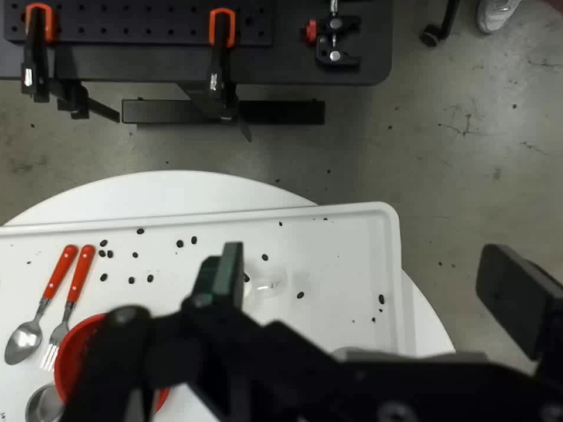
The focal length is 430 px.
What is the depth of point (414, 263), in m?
1.371
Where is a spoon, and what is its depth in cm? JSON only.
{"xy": [26, 337], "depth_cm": 62.9}
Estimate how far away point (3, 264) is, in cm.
63.5
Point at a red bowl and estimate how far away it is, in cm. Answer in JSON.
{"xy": [70, 355], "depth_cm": 57.5}
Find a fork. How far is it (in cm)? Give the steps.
Position in the image: (88, 251)
Edge pixels: (45, 370), (91, 245)
Span in pixels = √((91 − 45)² + (370 − 245)²) = 133 px
Real span ≈ 19.5 cm
Distance from the camera = focal length × real span / span in pixels = 430 × 19.5 / 133 = 63.0 cm
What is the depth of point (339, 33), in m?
0.484
